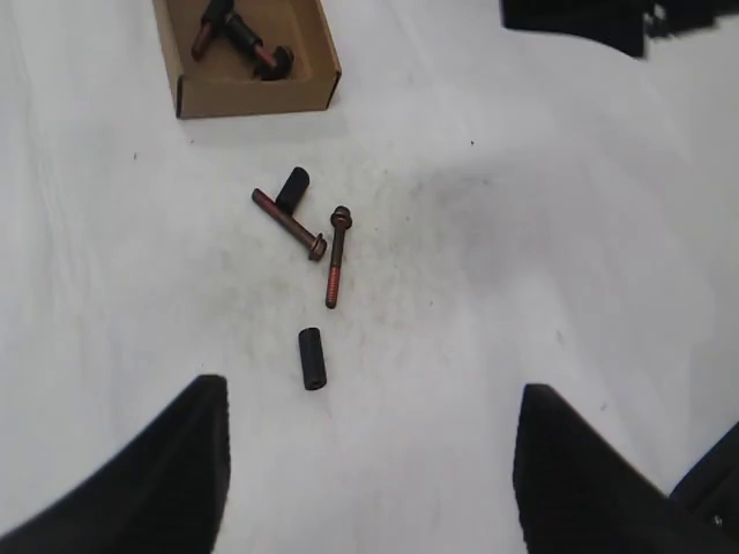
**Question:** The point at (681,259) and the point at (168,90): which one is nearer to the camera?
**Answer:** the point at (168,90)

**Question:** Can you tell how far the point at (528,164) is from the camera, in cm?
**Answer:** about 55.1 centimetres

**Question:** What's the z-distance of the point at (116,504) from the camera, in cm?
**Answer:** about 8.7 centimetres

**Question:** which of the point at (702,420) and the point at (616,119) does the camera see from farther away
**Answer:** the point at (616,119)

